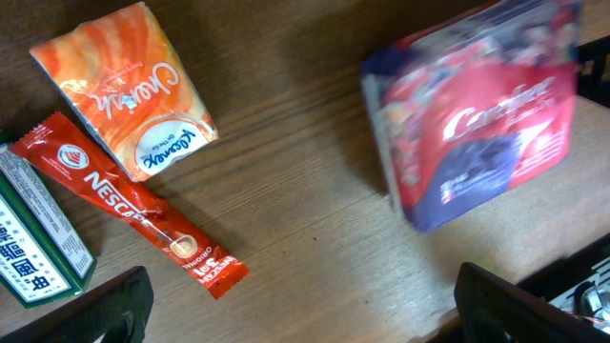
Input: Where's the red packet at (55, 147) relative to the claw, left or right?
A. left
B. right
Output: A
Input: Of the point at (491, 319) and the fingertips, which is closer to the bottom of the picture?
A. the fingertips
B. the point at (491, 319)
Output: B
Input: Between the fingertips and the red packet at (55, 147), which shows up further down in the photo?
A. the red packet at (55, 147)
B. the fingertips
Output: B
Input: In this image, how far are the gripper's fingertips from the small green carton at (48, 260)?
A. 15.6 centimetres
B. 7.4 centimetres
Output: A
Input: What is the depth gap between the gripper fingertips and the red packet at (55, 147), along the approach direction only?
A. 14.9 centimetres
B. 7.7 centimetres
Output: B
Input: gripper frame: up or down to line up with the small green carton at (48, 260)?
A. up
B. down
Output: B
